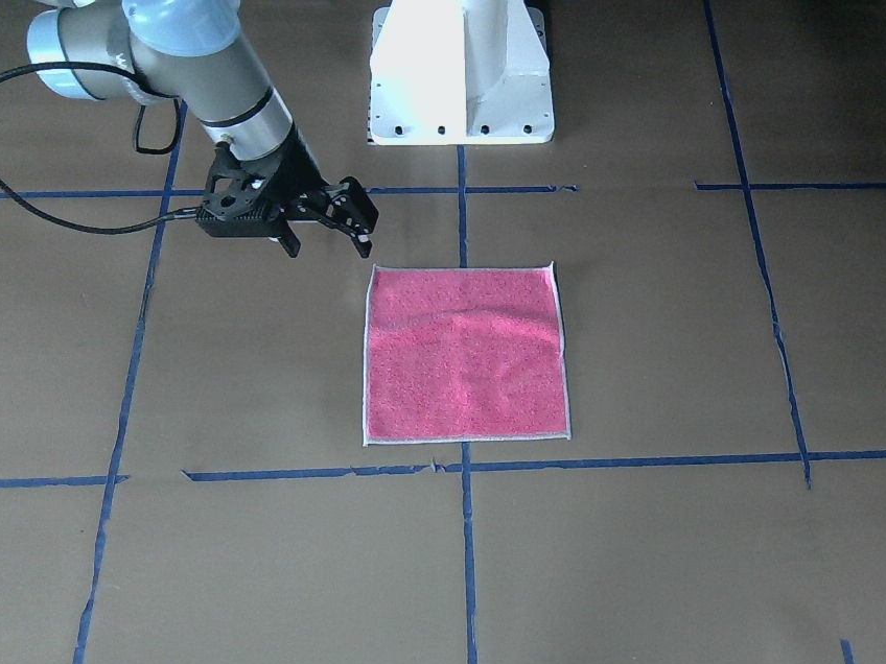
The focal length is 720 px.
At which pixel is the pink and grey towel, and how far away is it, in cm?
(451, 354), 88.7 cm
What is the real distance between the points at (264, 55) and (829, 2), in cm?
90.7
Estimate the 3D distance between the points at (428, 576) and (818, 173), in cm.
77.7
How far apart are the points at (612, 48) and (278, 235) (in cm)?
63.1
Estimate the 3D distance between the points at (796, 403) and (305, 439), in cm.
59.3
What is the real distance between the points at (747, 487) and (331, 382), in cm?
50.9
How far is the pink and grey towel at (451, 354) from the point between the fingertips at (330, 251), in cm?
18.7
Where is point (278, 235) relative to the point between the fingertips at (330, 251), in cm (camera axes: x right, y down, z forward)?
-5.0, -1.2, -3.2
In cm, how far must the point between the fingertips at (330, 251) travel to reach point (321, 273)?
9.9
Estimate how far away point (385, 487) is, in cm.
81.8
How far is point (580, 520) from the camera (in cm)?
81.6
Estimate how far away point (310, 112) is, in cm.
104.1
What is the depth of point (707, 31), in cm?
114.0
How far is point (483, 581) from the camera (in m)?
0.78
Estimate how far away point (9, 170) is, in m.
0.98
